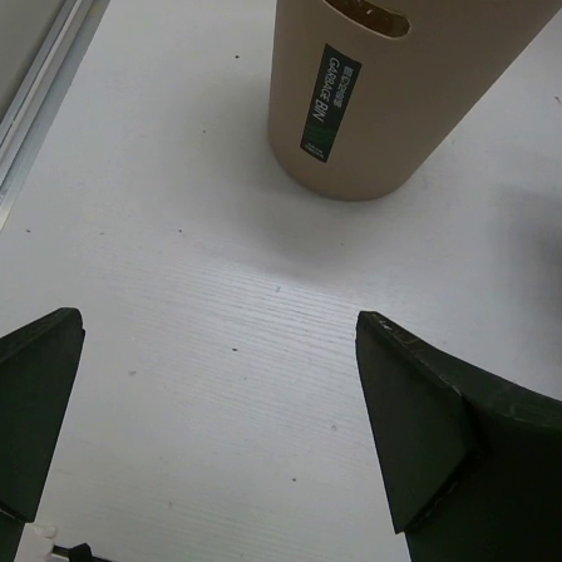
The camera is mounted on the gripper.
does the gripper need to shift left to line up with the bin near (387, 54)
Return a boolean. false
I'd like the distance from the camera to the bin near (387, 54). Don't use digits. eleven inches
